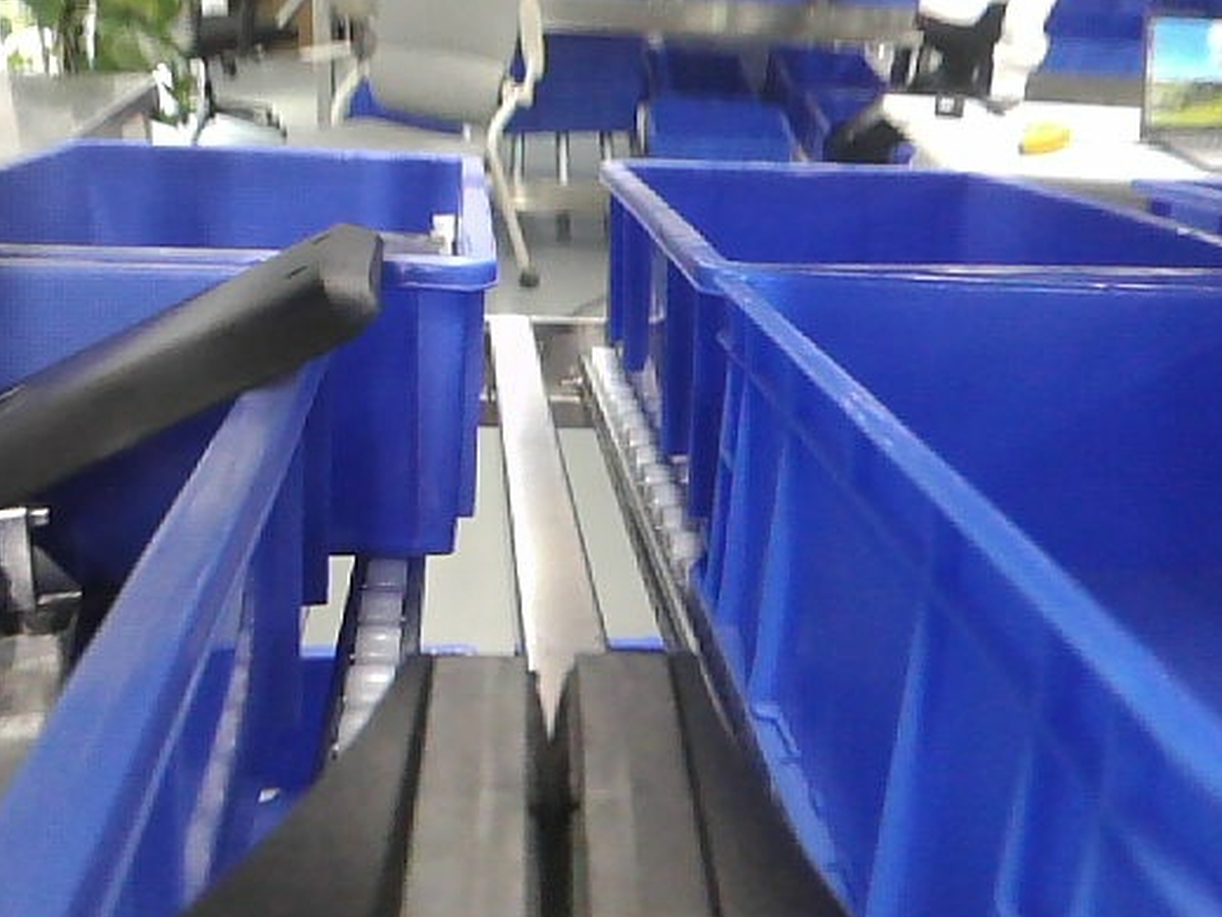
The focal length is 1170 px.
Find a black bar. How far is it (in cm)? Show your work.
Pixel: (109, 379)
Endpoints: (57, 363), (106, 457)
Apparent span = sqrt((106 - 57)**2 + (457 - 363)**2) = 106 px
Actual span ~ 4.1 cm
Depth = focal length * actual span / apparent span = 1170 * 4.1 / 106 = 45.3 cm
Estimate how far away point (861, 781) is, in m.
0.38
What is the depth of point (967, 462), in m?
0.64
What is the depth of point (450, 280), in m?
0.55
